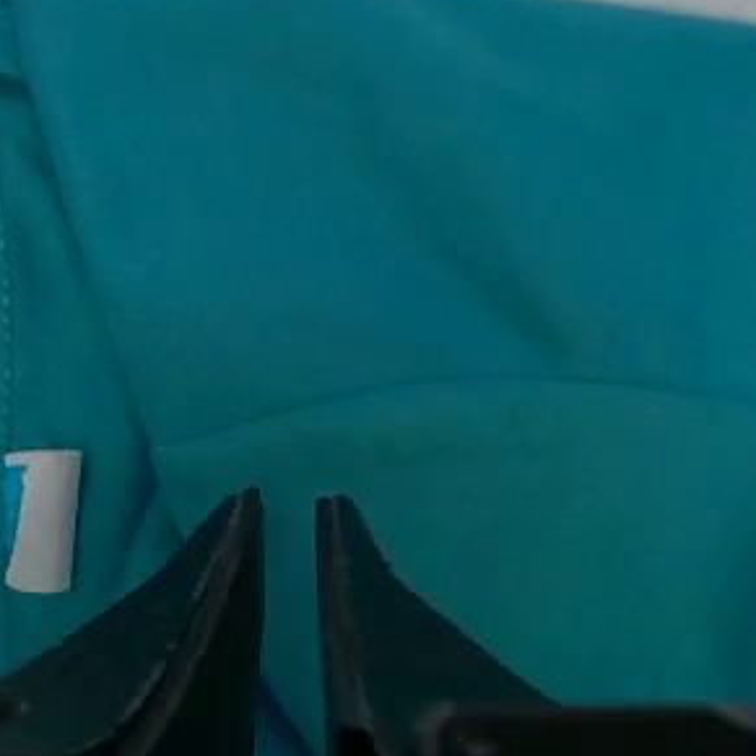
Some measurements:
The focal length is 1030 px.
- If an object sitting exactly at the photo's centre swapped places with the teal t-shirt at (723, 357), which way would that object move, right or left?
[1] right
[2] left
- 1
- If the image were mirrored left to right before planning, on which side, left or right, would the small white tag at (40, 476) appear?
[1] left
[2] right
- 2
